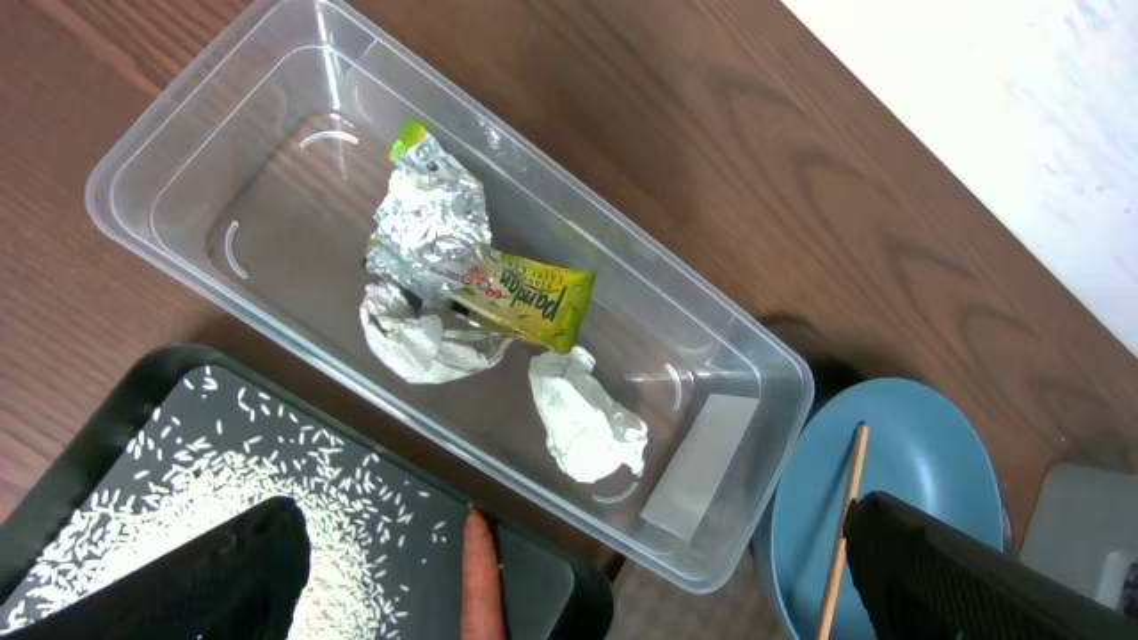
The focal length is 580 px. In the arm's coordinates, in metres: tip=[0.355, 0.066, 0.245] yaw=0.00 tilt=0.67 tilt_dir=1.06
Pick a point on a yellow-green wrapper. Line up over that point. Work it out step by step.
Yellow-green wrapper: at (527, 294)
Spot straight below the gripper: (419, 433)
Gap right in the image ≈ 0.056 m
Gap up in the image ≈ 0.075 m
Image right, in the arm's axes = (cos(yaw), sin(yaw)) = (cos(0.00), sin(0.00)) = (1.000, 0.000)
Image up, in the arm's axes = (-sin(yaw), cos(yaw)) = (0.000, 1.000)
Move = gap right * image right + gap up * image up = 0.056 * (1.000, 0.000) + 0.075 * (0.000, 1.000) = (0.056, 0.075) m
New position = tip + move = (0.355, 0.066) + (0.056, 0.075) = (0.411, 0.141) m
Length of the move = sqrt(0.056^2 + 0.075^2) = 0.094 m
Lined up already (within 0.02 m)? 0.094 >= 0.02, so no
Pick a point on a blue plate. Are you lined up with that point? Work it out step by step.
Blue plate: at (927, 456)
Spot straight below the gripper: (419, 433)
Gap right in the image ≈ 0.373 m
Gap up in the image ≈ -0.026 m
Image right, in the arm's axes = (cos(yaw), sin(yaw)) = (cos(0.00), sin(0.00)) = (1.000, 0.000)
Image up, in the arm's axes = (-sin(yaw), cos(yaw)) = (0.000, 1.000)
Move = gap right * image right + gap up * image up = 0.373 * (1.000, 0.000) + (-0.026) * (0.000, 1.000) = (0.373, -0.026) m
New position = tip + move = (0.355, 0.066) + (0.373, -0.026) = (0.728, 0.040) m
Length of the move = sqrt(0.373^2 + (-0.026)^2) = 0.374 m
Lined up (within 0.02 m)? 0.374 >= 0.02, so no
